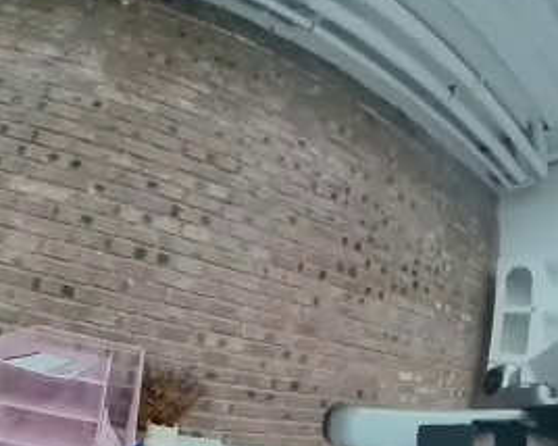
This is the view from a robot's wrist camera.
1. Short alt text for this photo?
Tilted view of an indoor wall and ceiling pipes
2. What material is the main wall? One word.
Brick
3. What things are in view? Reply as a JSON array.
["brick wall", "ceiling pipes", "pink organizer", "papers", "dried plant", "white arched panel"]
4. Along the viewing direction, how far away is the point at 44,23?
922 mm.
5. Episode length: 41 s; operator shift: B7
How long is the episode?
41 s
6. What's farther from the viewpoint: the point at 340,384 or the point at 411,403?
The point at 411,403 lies farther out.
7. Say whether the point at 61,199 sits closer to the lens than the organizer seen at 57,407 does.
Nope.
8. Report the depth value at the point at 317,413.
Roughly 1147 mm from the viewpoint.
